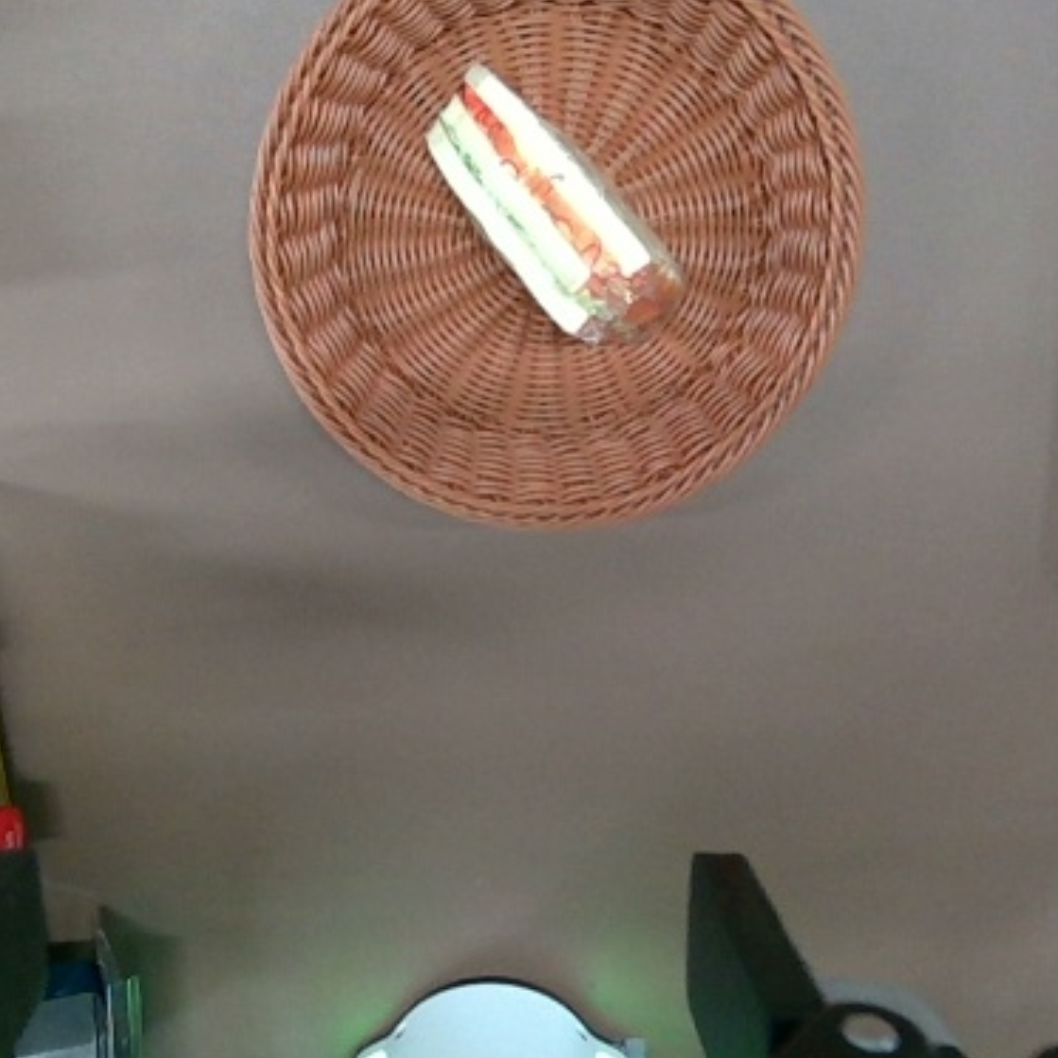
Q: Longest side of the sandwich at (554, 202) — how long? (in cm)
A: Best guess, 14.0 centimetres.
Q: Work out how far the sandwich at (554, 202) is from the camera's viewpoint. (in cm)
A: The depth is 48.3 centimetres.
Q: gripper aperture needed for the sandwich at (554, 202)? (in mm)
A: Around 54 millimetres, I'd say.
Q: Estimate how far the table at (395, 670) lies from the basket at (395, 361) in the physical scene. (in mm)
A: Estimated: 192 millimetres.
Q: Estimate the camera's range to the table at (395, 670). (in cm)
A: The depth is 66.9 centimetres.
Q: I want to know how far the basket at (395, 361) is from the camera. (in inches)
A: Looks like 23.4 inches.
